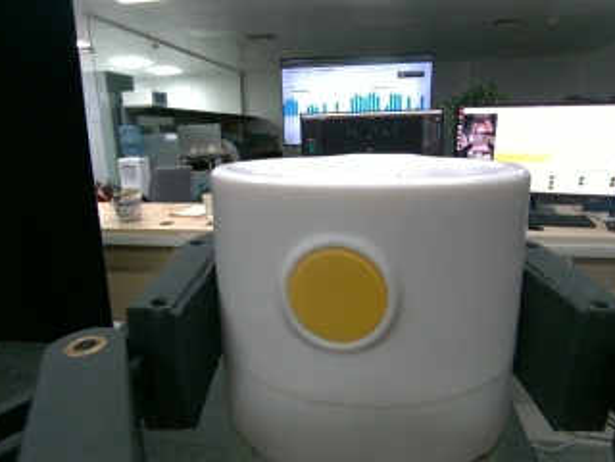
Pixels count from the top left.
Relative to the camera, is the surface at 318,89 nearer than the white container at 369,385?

no

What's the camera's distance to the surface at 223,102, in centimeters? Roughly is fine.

Roughly 584 cm.

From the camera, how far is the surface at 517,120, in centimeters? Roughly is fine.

It's roughly 162 cm from the lens.

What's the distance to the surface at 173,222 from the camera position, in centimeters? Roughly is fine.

Close to 173 cm.

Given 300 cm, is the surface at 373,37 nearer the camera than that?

no

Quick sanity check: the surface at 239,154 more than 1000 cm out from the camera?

no

